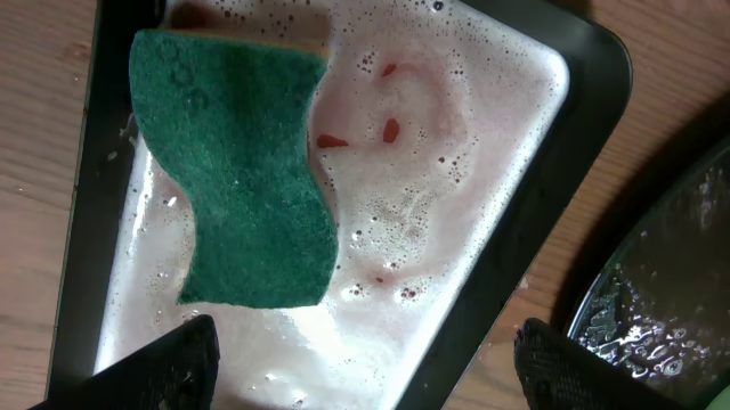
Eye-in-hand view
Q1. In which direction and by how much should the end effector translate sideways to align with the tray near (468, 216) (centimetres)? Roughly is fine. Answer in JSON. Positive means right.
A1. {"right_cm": 6}

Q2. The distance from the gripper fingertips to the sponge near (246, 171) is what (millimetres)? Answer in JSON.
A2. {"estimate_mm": 84}

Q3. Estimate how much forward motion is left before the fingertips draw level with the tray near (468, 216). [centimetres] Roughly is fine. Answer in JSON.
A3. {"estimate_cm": 11}

